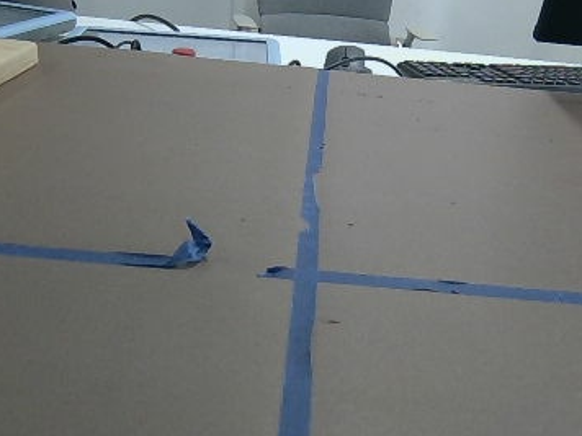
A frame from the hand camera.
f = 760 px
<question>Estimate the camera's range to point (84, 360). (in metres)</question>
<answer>From the lens, point (84, 360) is about 0.267 metres away.</answer>
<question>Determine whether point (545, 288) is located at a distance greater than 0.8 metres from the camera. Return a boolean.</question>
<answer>false</answer>
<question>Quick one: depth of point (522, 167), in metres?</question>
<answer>From where the picture was taken, point (522, 167) is about 0.496 metres away.</answer>
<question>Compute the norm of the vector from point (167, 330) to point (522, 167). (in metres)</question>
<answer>The Euclidean distance from point (167, 330) to point (522, 167) measures 0.298 metres.</answer>
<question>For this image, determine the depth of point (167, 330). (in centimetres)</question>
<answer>Relative to the camera, point (167, 330) sits at a depth of 28.8 centimetres.</answer>
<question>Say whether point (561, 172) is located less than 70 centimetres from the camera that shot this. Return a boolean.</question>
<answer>true</answer>
